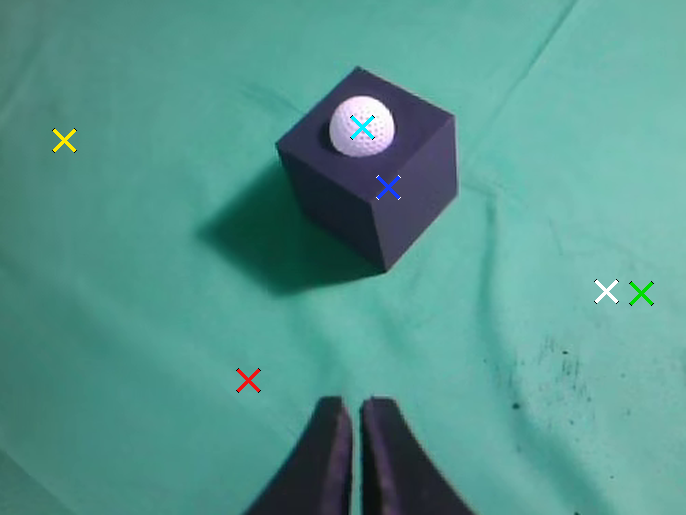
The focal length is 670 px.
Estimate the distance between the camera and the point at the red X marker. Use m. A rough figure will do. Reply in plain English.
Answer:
0.43 meters from the camera.
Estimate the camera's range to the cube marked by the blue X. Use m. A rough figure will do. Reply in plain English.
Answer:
0.39 meters, roughly.
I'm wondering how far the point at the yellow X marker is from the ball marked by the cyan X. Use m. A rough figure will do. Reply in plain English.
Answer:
Looks like 0.31 meters.
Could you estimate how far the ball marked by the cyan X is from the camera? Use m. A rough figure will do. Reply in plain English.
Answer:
Roughly 0.40 meters.
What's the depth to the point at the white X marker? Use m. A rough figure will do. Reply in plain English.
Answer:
Somewhere near 0.42 meters.
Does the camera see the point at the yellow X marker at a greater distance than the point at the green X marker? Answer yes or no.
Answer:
Yes.
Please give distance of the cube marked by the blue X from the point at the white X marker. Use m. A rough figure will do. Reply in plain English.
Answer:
They're about 0.15 meters apart.
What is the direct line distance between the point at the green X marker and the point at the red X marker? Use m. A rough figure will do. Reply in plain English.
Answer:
0.25 meters or so.
